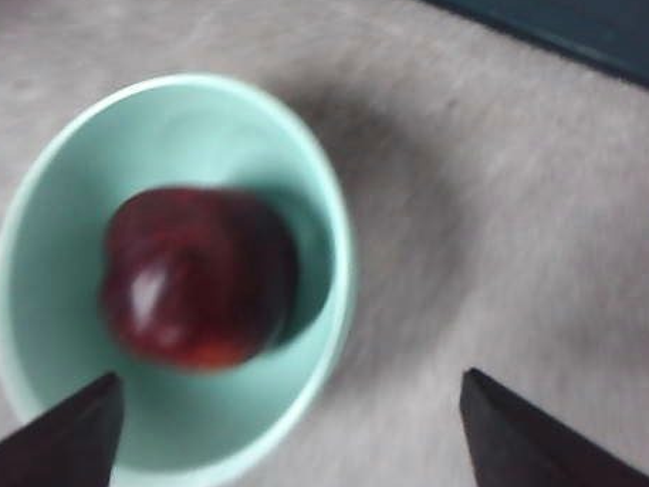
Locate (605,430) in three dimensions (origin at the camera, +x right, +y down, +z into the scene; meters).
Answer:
(0.081, 0.054, 0.192)

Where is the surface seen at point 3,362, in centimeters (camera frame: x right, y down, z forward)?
(-9.9, 3.7, 19.4)

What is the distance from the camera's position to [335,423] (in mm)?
218

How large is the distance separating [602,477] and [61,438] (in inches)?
2.96

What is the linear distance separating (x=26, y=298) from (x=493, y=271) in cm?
15.1

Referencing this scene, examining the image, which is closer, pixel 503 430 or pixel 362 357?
pixel 503 430

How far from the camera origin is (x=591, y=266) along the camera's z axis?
199mm

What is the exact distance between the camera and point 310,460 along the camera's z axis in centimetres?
21.9

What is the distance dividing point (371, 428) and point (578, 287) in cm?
7.9

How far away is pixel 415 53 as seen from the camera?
0.228 metres

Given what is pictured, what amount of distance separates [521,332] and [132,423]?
126mm

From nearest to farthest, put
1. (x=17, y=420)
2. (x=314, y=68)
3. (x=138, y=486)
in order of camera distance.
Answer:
(x=138, y=486)
(x=314, y=68)
(x=17, y=420)

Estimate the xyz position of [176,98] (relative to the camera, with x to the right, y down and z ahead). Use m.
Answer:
(-0.047, -0.046, 0.200)

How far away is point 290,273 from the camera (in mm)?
210

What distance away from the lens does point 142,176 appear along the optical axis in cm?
22.6

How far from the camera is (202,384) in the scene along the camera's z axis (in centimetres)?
22.0

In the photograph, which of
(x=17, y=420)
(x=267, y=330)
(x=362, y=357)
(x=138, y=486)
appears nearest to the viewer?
(x=138, y=486)

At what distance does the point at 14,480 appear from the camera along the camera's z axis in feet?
0.270

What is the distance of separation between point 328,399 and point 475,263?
68mm

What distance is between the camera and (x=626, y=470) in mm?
86

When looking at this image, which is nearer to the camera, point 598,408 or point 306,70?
point 598,408

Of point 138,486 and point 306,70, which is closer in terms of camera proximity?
point 138,486

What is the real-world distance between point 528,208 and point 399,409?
77 mm
